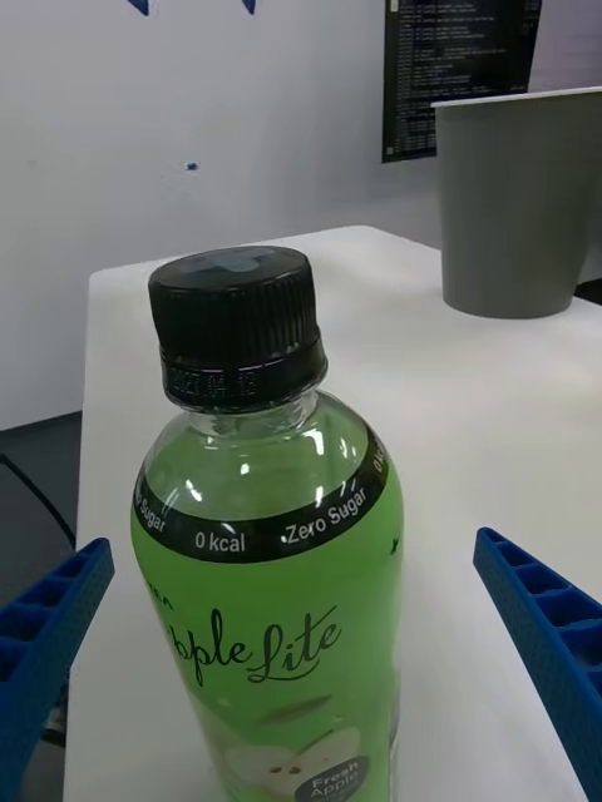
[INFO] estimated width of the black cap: 3 cm
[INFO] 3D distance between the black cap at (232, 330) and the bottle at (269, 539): 4 cm
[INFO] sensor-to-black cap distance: 8 cm
